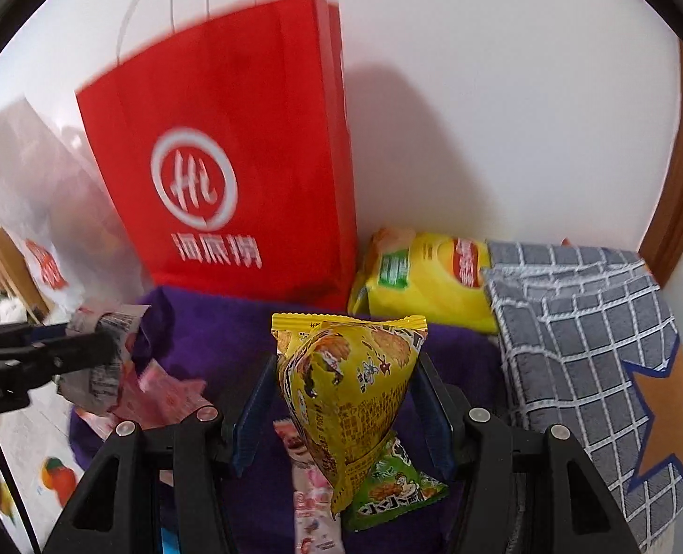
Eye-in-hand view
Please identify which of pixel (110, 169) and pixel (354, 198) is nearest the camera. Pixel (110, 169)
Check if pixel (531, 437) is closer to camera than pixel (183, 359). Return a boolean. True
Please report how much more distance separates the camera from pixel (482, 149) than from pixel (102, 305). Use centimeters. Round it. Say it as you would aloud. Twelve centimetres
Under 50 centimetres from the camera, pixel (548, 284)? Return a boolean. True
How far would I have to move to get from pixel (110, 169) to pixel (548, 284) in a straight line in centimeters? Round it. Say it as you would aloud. Forty-two centimetres
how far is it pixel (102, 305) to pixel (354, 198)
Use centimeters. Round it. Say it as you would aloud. Twenty-four centimetres
